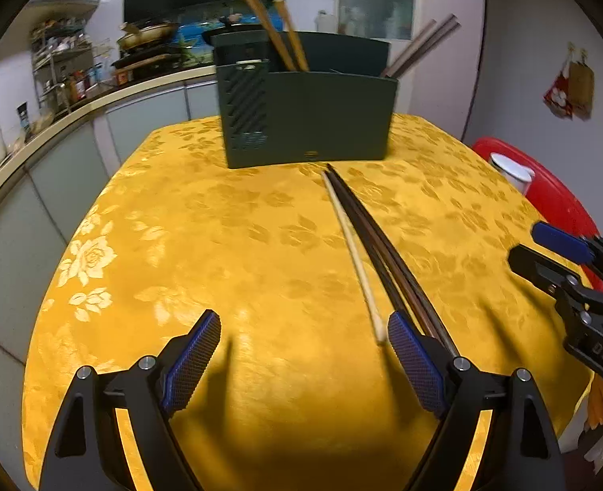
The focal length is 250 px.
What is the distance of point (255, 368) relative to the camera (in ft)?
0.403

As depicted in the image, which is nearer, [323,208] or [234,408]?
[234,408]

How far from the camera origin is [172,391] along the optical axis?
2.42 inches

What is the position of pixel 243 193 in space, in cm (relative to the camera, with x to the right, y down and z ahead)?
(-5.8, -5.3, 24.0)

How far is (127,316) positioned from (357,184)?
247mm

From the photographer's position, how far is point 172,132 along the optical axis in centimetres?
40.1

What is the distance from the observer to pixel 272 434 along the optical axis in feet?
0.316

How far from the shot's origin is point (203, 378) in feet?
0.380

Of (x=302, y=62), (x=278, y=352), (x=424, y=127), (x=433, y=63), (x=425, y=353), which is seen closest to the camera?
(x=425, y=353)

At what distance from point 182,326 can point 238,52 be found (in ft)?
0.811

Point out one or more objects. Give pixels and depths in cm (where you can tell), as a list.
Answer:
- dark green utensil holder (311, 116): 24.7 cm
- white cup (511, 172)

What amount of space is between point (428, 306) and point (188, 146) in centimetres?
38.1

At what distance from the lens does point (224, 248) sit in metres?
0.187

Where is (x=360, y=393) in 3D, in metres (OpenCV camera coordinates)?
(0.032, 0.079, 0.113)

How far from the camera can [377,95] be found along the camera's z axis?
0.773 ft

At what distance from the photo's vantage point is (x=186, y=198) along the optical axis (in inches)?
9.27

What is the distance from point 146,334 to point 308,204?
0.571 ft
